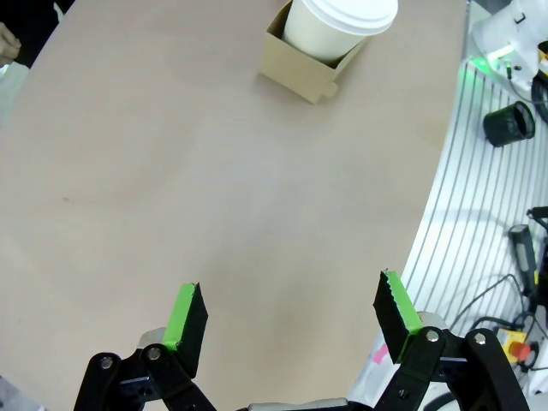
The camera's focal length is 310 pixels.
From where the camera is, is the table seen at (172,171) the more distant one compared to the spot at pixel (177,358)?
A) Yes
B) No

A

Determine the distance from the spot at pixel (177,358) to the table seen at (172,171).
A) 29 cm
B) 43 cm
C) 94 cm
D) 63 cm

A

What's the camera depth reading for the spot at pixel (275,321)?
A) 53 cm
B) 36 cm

B

